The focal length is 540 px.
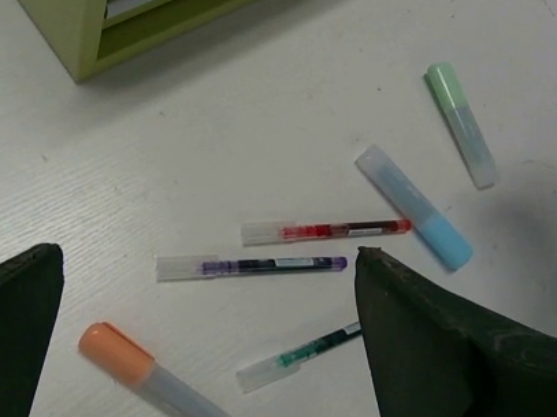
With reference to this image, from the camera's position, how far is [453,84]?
0.49 metres

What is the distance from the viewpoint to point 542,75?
577 millimetres

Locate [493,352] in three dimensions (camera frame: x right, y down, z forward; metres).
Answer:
(0.030, 0.020, 0.078)

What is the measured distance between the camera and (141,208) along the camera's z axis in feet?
1.18

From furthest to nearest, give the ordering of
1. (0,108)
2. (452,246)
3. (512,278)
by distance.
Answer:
1. (512,278)
2. (452,246)
3. (0,108)

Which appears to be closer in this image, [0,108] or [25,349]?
[25,349]

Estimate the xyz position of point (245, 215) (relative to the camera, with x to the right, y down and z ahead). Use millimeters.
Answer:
(-24, 5, 390)

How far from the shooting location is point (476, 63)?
1.778 ft

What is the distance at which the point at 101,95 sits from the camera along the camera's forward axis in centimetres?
37.3

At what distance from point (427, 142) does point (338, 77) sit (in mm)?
97

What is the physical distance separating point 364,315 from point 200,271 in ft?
0.76

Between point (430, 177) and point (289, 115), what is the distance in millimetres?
135

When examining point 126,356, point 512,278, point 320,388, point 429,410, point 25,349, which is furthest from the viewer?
point 512,278

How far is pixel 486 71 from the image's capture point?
1.784ft

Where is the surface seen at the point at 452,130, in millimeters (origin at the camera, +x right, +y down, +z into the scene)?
(155, -70, 499)

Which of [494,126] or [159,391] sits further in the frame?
[494,126]

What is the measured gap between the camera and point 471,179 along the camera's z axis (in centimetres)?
49.0

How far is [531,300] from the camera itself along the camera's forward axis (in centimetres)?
47.4

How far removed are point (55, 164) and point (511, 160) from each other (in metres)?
0.40

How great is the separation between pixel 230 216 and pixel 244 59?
136 mm

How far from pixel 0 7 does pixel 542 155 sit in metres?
0.49

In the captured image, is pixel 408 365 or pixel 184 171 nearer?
pixel 408 365

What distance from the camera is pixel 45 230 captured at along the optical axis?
330mm
